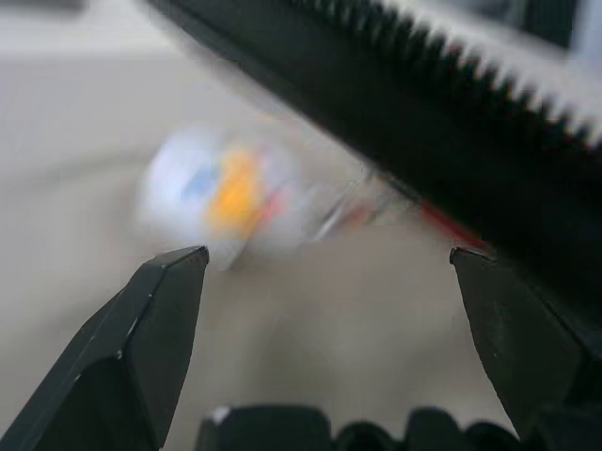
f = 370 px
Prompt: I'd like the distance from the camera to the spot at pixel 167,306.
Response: Approx. 7 cm.

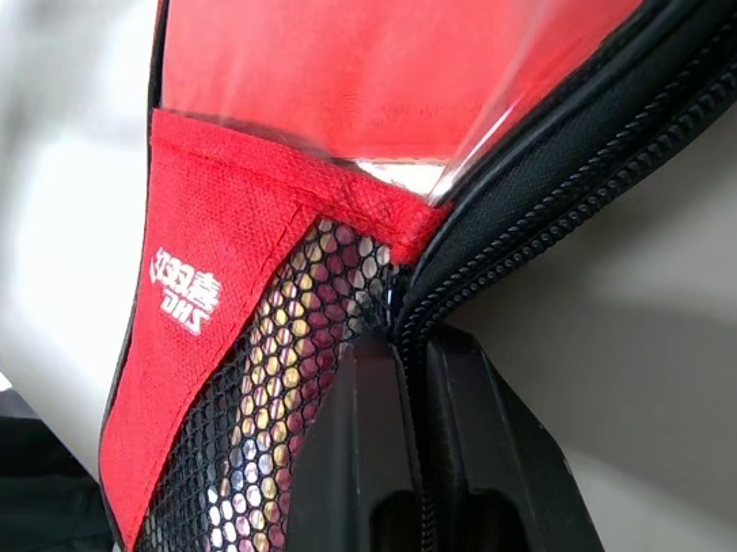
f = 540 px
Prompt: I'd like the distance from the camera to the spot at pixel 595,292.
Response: Approx. 9 cm.

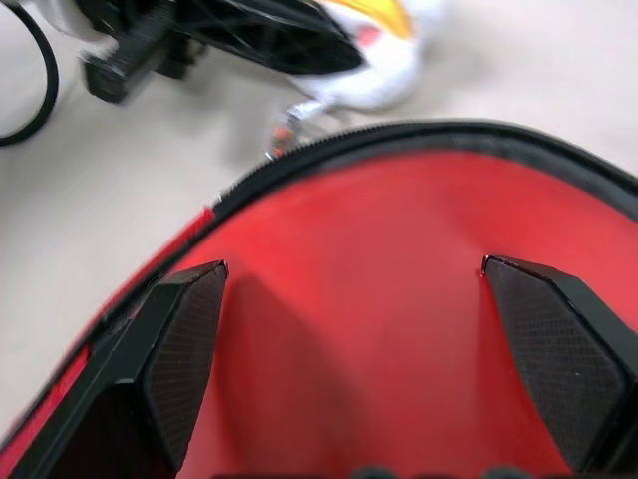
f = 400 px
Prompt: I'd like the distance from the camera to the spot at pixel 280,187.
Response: Approx. 12 cm.

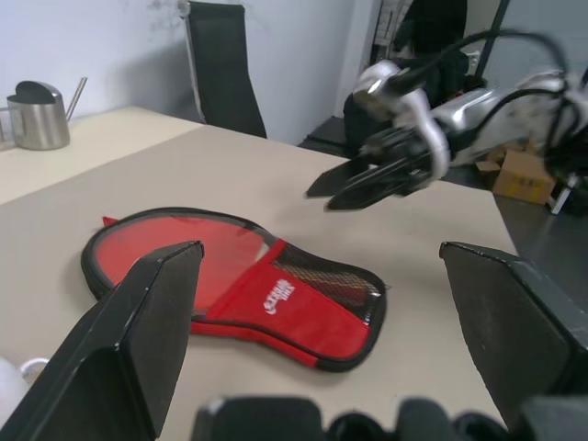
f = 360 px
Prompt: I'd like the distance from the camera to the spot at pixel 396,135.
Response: Approx. 33 cm.

